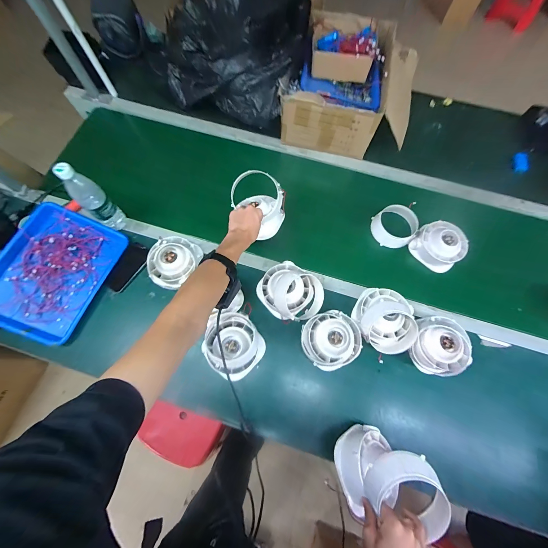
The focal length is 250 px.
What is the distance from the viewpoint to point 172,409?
0.869 meters

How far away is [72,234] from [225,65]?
65.9 centimetres

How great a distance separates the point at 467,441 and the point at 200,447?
82.0 cm

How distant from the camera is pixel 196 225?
95.2 cm

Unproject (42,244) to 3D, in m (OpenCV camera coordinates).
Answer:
(-0.627, -0.079, 0.677)

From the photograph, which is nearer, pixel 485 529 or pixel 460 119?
pixel 485 529

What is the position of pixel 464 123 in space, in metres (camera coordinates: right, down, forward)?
(0.696, -0.551, 0.914)

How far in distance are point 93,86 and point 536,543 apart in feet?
6.186

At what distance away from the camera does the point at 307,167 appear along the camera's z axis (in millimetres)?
911

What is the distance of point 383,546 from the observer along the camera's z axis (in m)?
0.374

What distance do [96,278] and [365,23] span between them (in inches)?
44.51

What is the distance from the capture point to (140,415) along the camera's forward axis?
227mm

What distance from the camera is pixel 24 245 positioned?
0.673 m

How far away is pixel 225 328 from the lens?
2.047 feet

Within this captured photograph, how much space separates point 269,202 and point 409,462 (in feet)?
2.107

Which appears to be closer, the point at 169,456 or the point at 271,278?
the point at 271,278

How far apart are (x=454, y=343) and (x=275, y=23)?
948mm

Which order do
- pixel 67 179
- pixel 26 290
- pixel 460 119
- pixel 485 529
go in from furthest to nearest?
pixel 460 119 > pixel 485 529 > pixel 26 290 > pixel 67 179

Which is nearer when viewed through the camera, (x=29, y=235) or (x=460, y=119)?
(x=29, y=235)

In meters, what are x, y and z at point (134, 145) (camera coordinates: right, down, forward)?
(-0.561, -0.517, 1.007)

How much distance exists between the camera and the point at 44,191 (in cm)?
82.7

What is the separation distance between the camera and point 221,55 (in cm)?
73.2

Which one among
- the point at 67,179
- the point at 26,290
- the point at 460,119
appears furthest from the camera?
the point at 460,119
